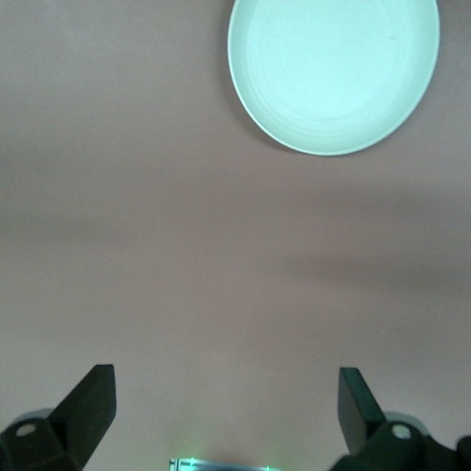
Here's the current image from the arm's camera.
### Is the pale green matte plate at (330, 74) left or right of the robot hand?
Right

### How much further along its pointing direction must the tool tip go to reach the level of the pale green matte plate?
Approximately 0.296 m

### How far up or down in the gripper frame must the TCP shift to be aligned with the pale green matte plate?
0.214 m up

